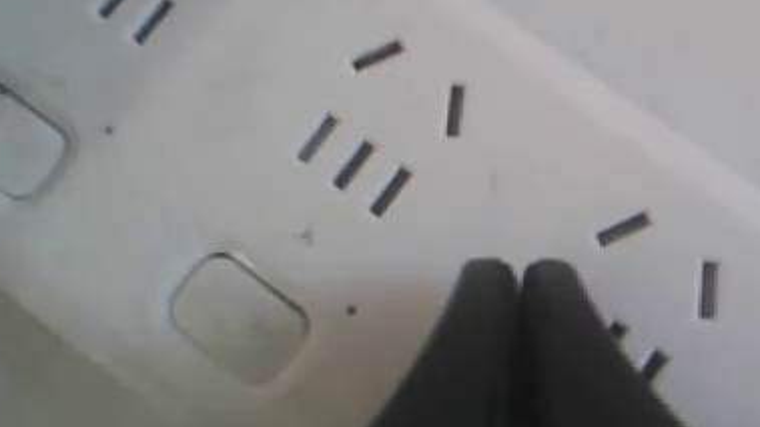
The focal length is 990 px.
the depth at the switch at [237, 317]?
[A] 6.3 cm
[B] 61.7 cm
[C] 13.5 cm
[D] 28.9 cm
[C]
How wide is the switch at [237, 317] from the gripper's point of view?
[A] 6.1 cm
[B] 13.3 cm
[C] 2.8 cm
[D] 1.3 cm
[D]
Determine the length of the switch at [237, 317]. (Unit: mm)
19 mm
